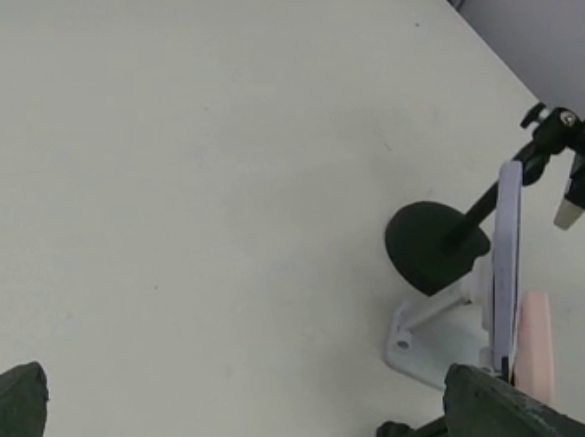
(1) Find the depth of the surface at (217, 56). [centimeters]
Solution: 73.5 centimeters.
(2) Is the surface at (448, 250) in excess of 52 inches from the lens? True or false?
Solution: False.
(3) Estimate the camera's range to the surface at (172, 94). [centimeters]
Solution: 66.8 centimeters.
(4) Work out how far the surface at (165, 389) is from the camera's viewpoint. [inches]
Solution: 18.0 inches.
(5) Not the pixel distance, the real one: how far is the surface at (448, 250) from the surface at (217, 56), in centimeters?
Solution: 31.4 centimeters.
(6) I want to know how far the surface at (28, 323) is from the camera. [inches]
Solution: 17.9 inches.
